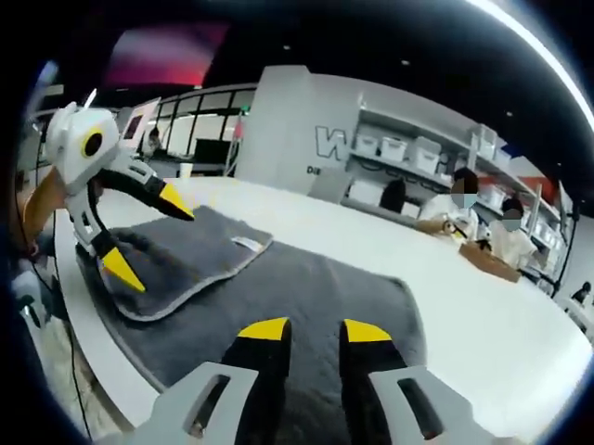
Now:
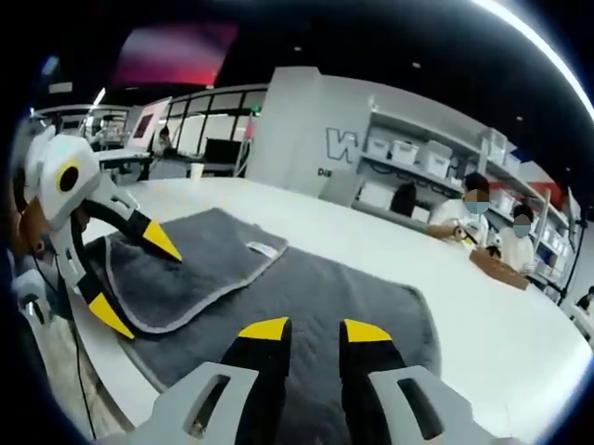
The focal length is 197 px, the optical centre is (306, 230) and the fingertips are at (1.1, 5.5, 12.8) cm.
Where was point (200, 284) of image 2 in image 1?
[185, 274]
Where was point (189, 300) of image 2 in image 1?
[176, 290]
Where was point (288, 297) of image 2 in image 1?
[273, 289]
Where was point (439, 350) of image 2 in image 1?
[424, 340]
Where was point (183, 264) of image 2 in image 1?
[170, 257]
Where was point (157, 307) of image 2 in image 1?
[144, 296]
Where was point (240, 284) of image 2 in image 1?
[224, 275]
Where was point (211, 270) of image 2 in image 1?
[196, 262]
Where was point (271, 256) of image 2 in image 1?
[255, 250]
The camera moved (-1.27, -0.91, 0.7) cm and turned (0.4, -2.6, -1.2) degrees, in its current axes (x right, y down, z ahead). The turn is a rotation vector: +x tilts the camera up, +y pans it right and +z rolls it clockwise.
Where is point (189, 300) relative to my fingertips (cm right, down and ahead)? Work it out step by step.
In image 1: (176, 290)
Lens distortion: too large to triangulate
Estimated depth ~ 16.9 cm
Right of the camera ~ -12.1 cm
Down from the camera ~ 7.3 cm
Offset = (right, down, depth) - fingertips = (-12.1, 7.3, 16.9) - (1.1, 5.5, 12.8) = (-13.2, 1.8, 4.1) cm
Between the fingers? no
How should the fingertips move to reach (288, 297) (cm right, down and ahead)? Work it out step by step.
In image 1: (273, 289)
Lens distortion: small
Corrected for the turn = (273, 289) rotated by (-0.4, 2.6, 1.2) degrees = (281, 289)
Disparity in y = 289 - 297 = -8 px, too small to triangulate
Estimated depth ~ 24.2 cm
Right of the camera ~ -2.4 cm
Down from the camera ~ 8.6 cm
Offset = (right, down, depth) - fingertips = (-2.4, 8.6, 24.2) - (1.1, 5.5, 12.8) = (-3.5, 3.1, 11.4) cm
Between the fingers? no
